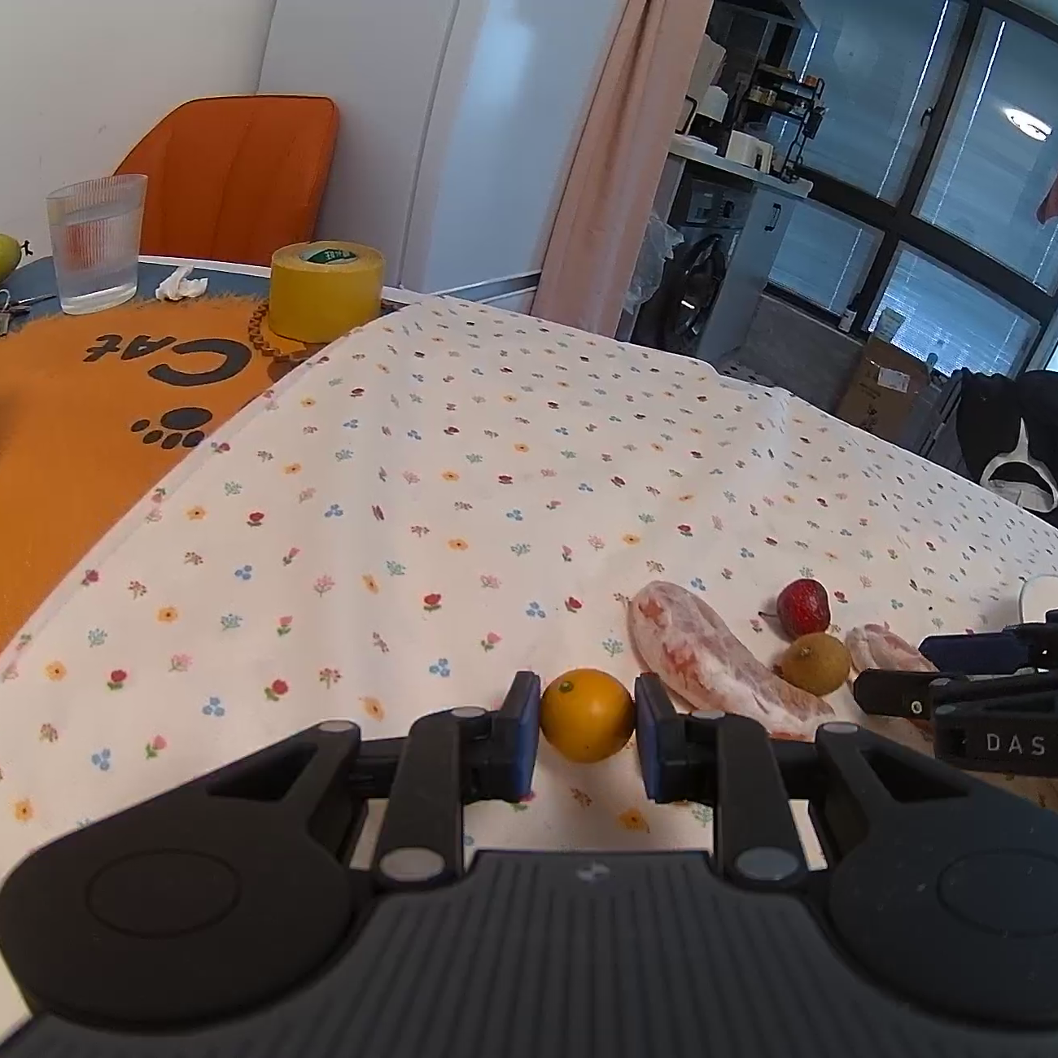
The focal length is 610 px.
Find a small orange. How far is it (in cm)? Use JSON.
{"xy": [589, 718], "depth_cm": 13.5}
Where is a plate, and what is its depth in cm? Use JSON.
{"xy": [1046, 592], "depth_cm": 28.8}
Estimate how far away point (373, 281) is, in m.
0.36
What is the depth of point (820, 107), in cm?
200.7
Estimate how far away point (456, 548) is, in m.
0.24
